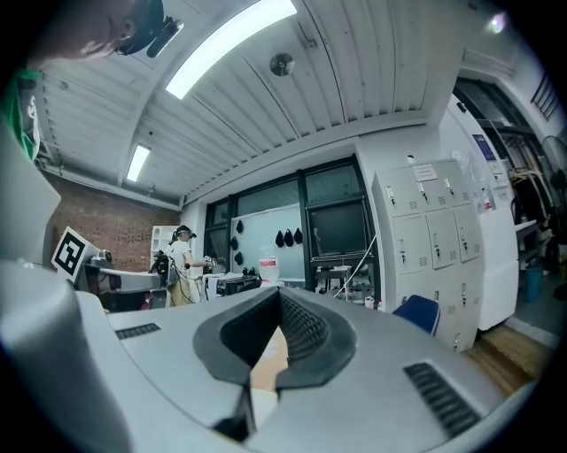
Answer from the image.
<question>I'm wondering how far pixel [252, 182] is from pixel [304, 241]. (in metres)</question>
<answer>1.59 m</answer>
<question>In this image, which is closer: pixel [274, 280] or pixel [278, 200]?</question>
<answer>pixel [274, 280]</answer>
<question>Please report the distance between the lens and pixel [348, 213]. (in metres)</question>
<answer>1.84 m</answer>
<question>Compute the depth of pixel [252, 182] in camera coordinates. (in metres)</question>
<answer>2.62 m</answer>
<question>which one closer to camera, pixel [199, 226] or pixel [369, 134]?</question>
<answer>pixel [369, 134]</answer>
